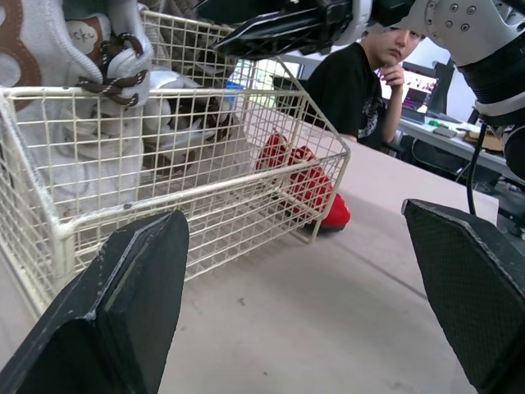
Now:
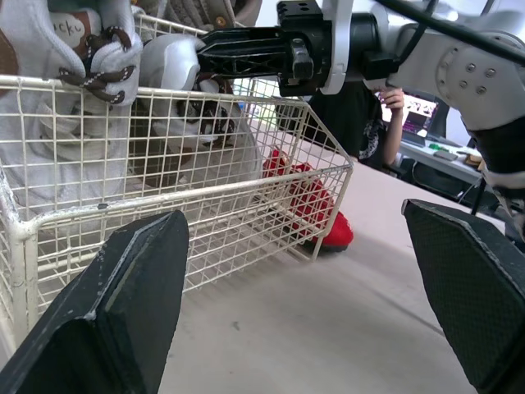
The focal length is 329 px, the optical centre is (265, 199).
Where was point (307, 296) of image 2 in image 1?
[308, 274]
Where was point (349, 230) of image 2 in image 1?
[346, 211]
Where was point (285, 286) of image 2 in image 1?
[287, 265]
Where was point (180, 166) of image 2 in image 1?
[187, 158]
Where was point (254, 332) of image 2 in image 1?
[261, 308]
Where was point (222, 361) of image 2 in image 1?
[233, 334]
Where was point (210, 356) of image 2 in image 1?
[222, 330]
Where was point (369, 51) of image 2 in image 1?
moved
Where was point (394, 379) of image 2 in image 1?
[389, 344]
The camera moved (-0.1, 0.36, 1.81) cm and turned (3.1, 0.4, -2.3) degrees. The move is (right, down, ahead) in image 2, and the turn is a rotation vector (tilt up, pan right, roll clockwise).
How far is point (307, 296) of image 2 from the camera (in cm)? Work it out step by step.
In image 1: (308, 274)
Lens distortion: small
With the camera's turn undone = (308, 274) rotated by (-3.1, -0.4, 2.3) degrees = (303, 295)
Disparity in x = 303 - 307 = -4 px, too small to triangulate
Depth ≈ 28.0 cm
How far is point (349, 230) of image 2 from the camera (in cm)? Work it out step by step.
In image 1: (346, 211)
Lens distortion: small
With the camera's turn undone = (346, 211) rotated by (-3.1, -0.4, 2.3) degrees = (343, 232)
Disparity in x = 343 - 349 = -6 px, too small to triangulate
Depth ≈ 35.9 cm
